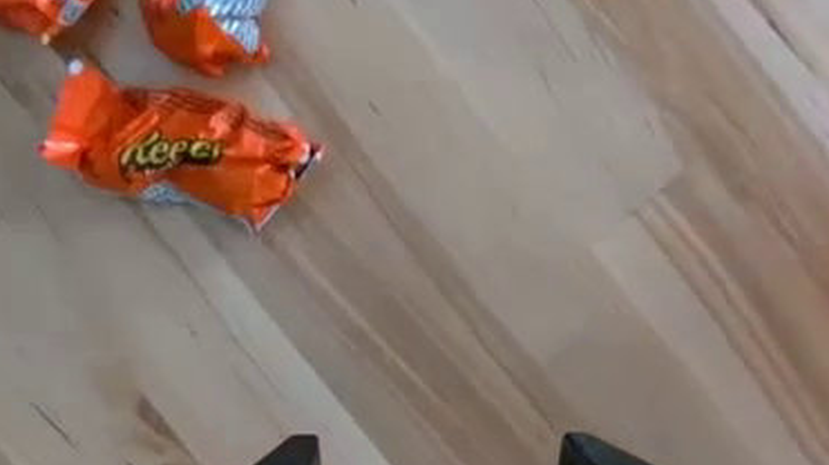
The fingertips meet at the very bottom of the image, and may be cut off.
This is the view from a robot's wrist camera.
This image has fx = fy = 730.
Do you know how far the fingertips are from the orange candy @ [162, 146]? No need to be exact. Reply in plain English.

I estimate 14 centimetres.

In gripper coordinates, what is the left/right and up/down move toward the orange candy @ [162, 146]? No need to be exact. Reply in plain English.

Shift 7 centimetres left and 4 centimetres up.

